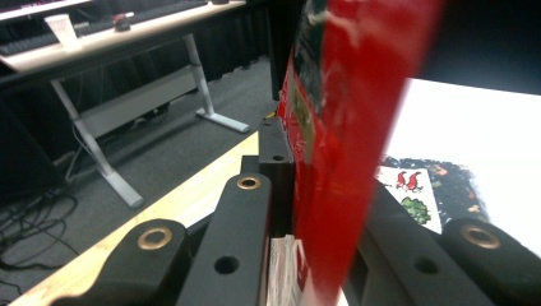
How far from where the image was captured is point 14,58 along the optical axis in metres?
0.929

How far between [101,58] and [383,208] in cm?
112.9

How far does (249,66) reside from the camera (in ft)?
9.366

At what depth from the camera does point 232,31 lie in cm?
252.3

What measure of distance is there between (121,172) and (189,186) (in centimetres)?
137.3

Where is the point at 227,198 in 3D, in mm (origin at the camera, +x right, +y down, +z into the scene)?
(-11, 12, 72)

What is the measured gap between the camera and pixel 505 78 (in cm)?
53.0

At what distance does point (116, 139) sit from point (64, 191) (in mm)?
521

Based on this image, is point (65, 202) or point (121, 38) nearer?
point (121, 38)

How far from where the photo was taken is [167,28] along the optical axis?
3.592ft

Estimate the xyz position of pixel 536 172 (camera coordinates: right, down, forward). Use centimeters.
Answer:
(33.5, 2.5, 34.7)

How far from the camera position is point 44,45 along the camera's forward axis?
3.548 ft

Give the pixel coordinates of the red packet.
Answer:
(345, 139)

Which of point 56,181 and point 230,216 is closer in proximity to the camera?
point 230,216

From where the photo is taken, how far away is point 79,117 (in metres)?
1.376

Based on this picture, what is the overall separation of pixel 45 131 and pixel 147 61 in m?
0.675

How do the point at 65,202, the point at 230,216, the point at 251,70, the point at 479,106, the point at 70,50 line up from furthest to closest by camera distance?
the point at 251,70, the point at 65,202, the point at 70,50, the point at 479,106, the point at 230,216

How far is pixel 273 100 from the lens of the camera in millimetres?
2115
